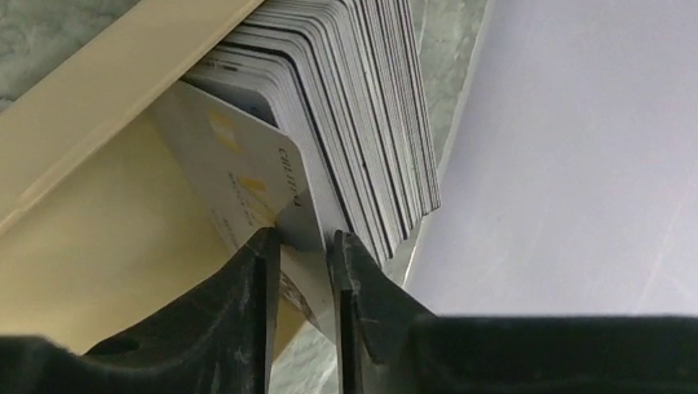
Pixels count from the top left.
The image puts the credit cards @ x=352, y=83 at a depth of 5in.
The image puts the tan tray @ x=30, y=160 at a depth of 4in.
The image puts the spot at pixel x=606, y=105 at a depth of 12in.
